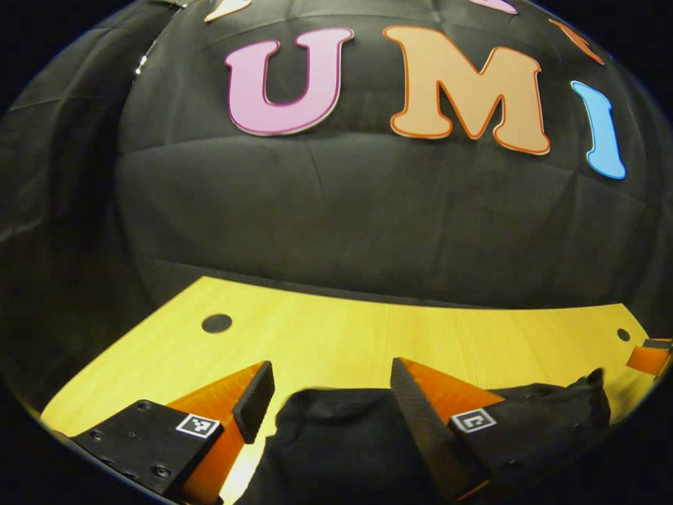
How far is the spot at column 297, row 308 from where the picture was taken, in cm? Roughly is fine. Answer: The spot at column 297, row 308 is at a depth of 40 centimeters.
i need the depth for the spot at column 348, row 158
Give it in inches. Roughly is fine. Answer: Along the camera's viewing axis, the spot at column 348, row 158 is 15 inches out.
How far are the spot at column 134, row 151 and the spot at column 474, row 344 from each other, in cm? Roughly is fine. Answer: The actual distance between the spot at column 134, row 151 and the spot at column 474, row 344 is close to 93 centimeters.
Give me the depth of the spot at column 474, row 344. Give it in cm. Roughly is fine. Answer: In this image, the depth of the spot at column 474, row 344 is roughly 29 centimeters.
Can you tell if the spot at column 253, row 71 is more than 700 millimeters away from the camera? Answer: no
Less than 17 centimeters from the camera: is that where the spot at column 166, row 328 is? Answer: no
